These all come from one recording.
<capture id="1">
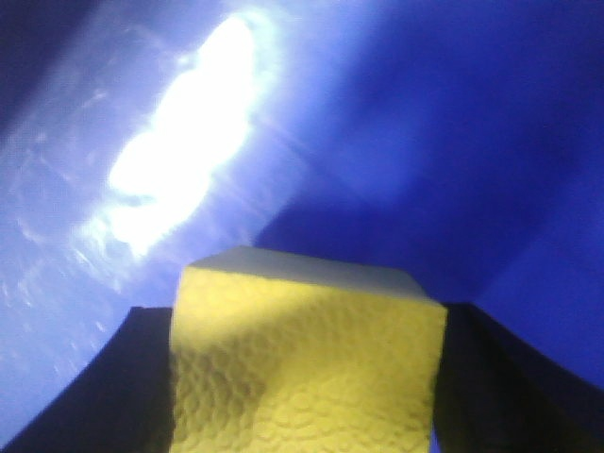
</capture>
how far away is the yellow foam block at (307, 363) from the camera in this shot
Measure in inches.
Estimated at 3.5 inches.
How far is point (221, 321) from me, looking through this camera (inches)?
3.5 inches or so.
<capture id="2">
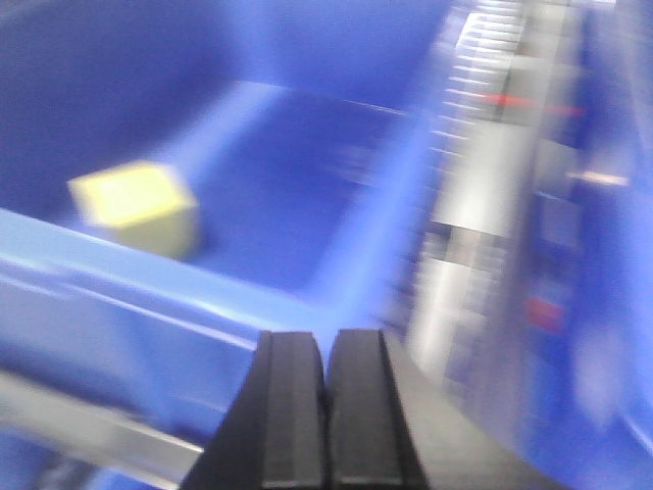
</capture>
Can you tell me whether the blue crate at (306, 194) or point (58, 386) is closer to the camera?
Point (58, 386) is nearer the lens.
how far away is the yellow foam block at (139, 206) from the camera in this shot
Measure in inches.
The depth is 15.4 inches.
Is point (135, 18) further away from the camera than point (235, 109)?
No.
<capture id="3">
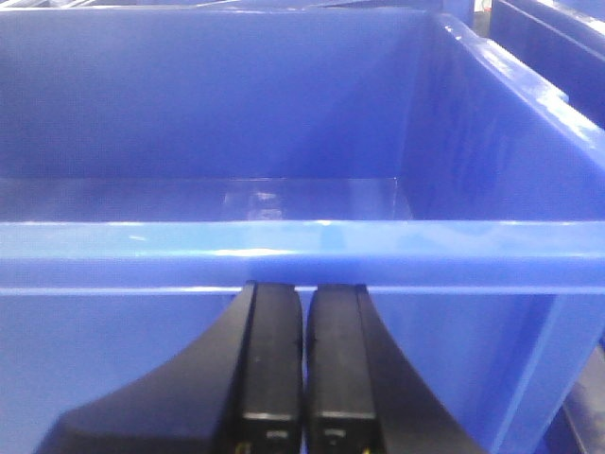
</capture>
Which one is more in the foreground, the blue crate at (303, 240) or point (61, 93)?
the blue crate at (303, 240)
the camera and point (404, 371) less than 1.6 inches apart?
No.
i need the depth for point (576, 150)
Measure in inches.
About 7.3 inches.
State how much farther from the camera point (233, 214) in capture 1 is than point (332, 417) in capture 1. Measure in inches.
By about 2.0 inches.
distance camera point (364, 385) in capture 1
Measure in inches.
It's 3.5 inches away.
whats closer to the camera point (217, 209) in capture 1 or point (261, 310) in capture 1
Point (261, 310) in capture 1, by the look of it.
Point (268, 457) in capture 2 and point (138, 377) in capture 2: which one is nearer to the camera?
point (268, 457) in capture 2
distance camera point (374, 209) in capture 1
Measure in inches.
5.3 inches from the camera.
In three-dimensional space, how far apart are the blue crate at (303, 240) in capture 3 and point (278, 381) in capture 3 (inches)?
About 2.4 inches, straight-line.
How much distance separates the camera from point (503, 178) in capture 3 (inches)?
Roughly 9.9 inches.
